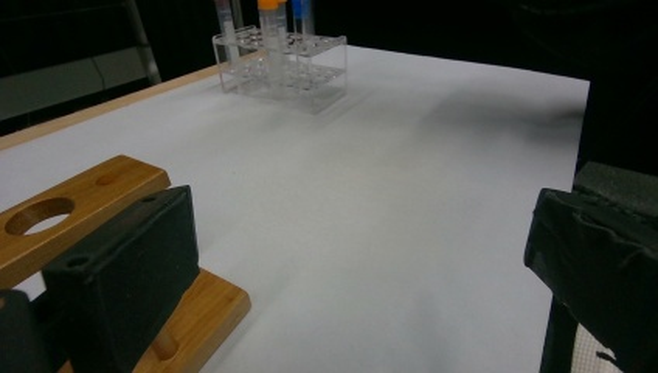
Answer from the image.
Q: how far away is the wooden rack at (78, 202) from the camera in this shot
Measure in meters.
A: about 0.139 m
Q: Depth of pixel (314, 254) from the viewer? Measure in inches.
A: about 8.9 in
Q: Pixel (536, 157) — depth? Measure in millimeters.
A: about 314 mm
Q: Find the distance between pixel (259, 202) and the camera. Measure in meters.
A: about 0.272 m
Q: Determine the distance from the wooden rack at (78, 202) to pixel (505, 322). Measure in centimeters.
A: about 21.5 cm
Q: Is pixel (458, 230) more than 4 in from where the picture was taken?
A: yes
